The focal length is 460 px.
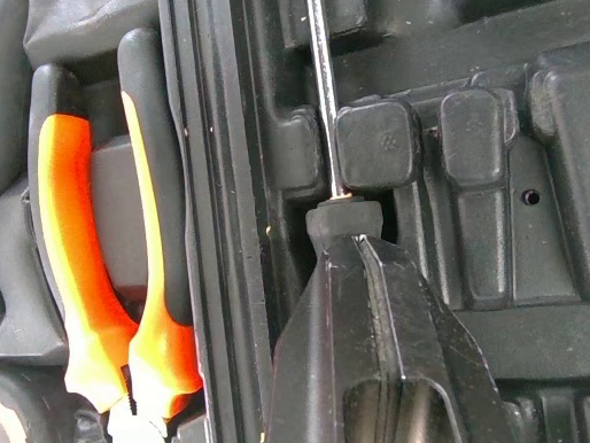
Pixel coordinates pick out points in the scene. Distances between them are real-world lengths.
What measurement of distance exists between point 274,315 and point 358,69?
0.07 metres

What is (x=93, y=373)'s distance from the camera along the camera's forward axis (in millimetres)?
124

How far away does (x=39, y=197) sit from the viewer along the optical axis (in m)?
0.13

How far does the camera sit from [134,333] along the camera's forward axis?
0.13m

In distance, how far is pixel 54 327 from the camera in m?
0.13

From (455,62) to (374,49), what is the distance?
0.02 metres

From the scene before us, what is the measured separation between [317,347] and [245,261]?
44mm

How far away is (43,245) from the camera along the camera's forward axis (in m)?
0.13

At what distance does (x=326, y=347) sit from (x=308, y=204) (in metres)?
0.05

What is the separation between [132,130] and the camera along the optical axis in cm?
11.5

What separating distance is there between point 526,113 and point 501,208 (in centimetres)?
2.1

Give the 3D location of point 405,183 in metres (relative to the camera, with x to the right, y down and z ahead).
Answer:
(0.024, -0.008, 0.096)

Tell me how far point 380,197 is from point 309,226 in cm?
1.8

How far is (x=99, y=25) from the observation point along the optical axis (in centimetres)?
12.8

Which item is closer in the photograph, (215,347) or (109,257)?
(215,347)

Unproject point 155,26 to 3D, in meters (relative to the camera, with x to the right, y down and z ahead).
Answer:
(-0.036, -0.051, 0.122)

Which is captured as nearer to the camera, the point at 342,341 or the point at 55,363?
the point at 342,341

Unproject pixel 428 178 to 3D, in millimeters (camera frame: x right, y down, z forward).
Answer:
(30, -10, 99)

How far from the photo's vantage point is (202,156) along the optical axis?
108mm

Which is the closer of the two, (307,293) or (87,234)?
(307,293)

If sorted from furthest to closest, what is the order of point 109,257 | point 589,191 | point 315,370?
point 109,257 → point 589,191 → point 315,370

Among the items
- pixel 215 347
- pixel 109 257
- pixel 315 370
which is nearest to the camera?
pixel 315 370

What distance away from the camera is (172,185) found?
112 millimetres
